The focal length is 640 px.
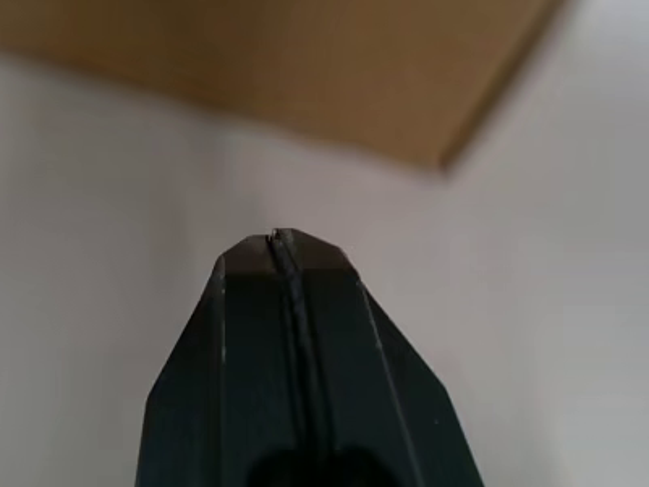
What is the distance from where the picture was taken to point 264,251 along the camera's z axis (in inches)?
3.29

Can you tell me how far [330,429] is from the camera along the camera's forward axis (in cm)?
5.8

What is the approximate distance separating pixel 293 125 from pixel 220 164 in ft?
0.06

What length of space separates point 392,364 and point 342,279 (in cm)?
1.2

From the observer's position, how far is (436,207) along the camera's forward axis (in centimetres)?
14.6

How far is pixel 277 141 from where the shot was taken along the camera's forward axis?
141 millimetres

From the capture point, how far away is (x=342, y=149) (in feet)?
0.47

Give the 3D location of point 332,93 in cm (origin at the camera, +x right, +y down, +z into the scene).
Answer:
(0.1, -3.0, 12.9)

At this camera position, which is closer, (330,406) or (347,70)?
(330,406)

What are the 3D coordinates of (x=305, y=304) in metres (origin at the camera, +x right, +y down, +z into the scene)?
(-0.002, 0.007, 0.069)

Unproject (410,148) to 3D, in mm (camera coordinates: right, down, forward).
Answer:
(18, -21, 140)

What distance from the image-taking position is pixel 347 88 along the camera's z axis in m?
0.13

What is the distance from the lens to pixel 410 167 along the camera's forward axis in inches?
5.76

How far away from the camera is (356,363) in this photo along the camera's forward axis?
0.06 meters

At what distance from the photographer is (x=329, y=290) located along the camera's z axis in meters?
0.07

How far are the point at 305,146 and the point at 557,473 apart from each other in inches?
3.19

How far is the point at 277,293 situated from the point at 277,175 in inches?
2.73

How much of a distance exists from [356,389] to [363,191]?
0.279 feet

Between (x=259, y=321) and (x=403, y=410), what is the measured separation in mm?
17
